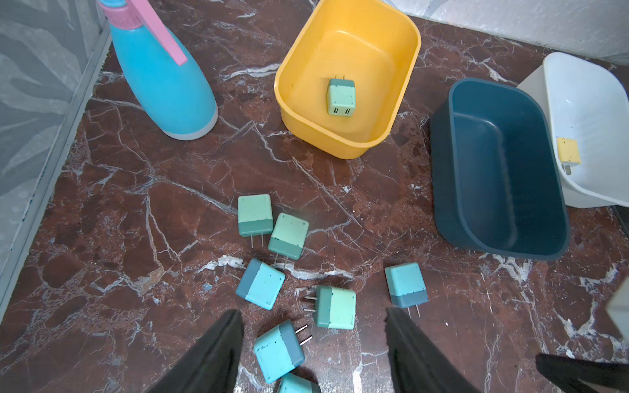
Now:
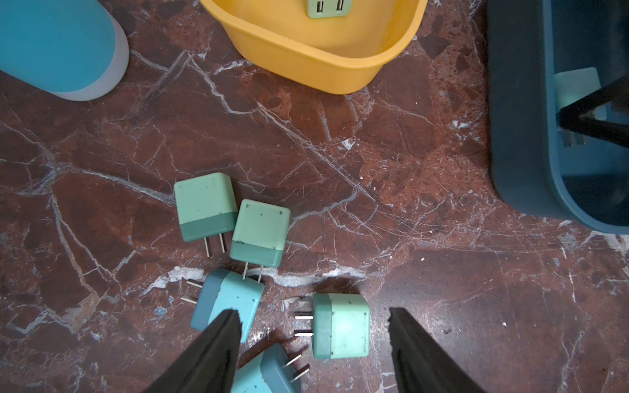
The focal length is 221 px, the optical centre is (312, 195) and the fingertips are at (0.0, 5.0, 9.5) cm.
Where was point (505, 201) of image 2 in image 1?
[444, 238]
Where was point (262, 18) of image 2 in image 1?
[301, 110]
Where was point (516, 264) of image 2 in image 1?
[452, 281]
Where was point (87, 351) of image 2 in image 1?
[146, 312]
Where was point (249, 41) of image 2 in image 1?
[294, 121]
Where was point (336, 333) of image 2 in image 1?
[333, 308]
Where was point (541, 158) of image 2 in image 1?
[455, 208]
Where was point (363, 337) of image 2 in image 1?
[351, 313]
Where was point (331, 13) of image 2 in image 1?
[341, 114]
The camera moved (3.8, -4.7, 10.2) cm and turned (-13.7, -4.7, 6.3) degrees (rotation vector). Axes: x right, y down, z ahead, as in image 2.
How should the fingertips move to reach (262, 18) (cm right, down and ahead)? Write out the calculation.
Same point in image 1: (301, 110)
Lens distortion: small
With the camera's turn undone = (301, 110) rotated by (13.7, 4.7, -6.3) degrees = (305, 43)
Disparity in x = 305 - 262 = 43 px
Pixels from centre = 305 - 312 = -7 px
Depth = (focal length * move right - pixels from centre * move ahead) / disparity = (221 * 3.8 - (-7) * 10.2) / 43 = (839.8 - (-71.4)) / 43 = 911.2 / 43 = 21.2 cm
Right of the camera ≈ -4.9 cm
Down from the camera ≈ -15.9 cm
From the fingertips = (right, down, depth) - fingertips = (-4.9, -15.9, 21.2) - (0.0, 5.0, 9.5) = (-4.9, -20.9, 11.7) cm
Between the fingers? no
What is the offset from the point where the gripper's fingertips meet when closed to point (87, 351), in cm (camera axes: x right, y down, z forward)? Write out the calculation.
Same point in image 1: (146, 312)
Lens distortion: small
With the camera's turn undone = (146, 312) rotated by (13.7, 4.7, -6.3) degrees = (195, 261)
Disparity in x = 195 - 87 = 108 px
Pixels from centre = 195 - 312 = -117 px
Depth = (focal length * move right - pixels from centre * move ahead) / disparity = (221 * 3.8 - (-117) * 10.2) / 108 = (839.8 - (-1193.4)) / 108 = 2033.2 / 108 = 18.8 cm
Right of the camera ≈ -19.3 cm
Down from the camera ≈ 12.6 cm
From the fingertips = (right, down, depth) - fingertips = (-19.3, 12.6, 18.8) - (0.0, 5.0, 9.5) = (-19.3, 7.6, 9.3) cm
Between the fingers? no
